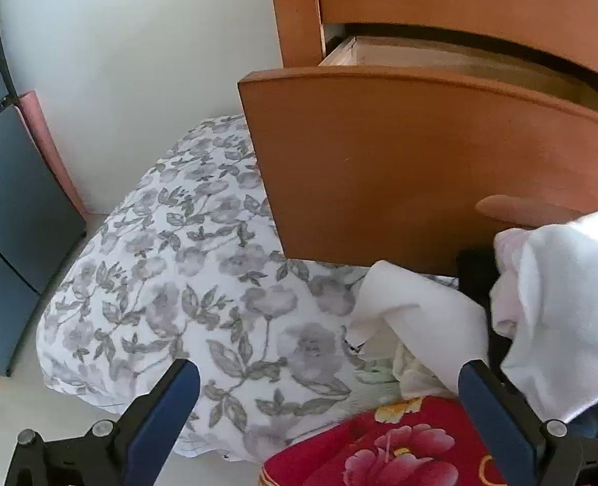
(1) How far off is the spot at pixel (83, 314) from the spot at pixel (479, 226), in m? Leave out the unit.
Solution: 0.526
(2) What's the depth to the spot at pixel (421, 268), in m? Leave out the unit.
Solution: 0.213
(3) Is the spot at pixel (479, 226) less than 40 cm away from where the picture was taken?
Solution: Yes.
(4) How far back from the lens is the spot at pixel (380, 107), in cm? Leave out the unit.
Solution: 14.0
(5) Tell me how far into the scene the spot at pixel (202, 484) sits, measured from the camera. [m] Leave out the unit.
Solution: 0.567
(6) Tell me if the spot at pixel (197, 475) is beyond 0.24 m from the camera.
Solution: Yes.
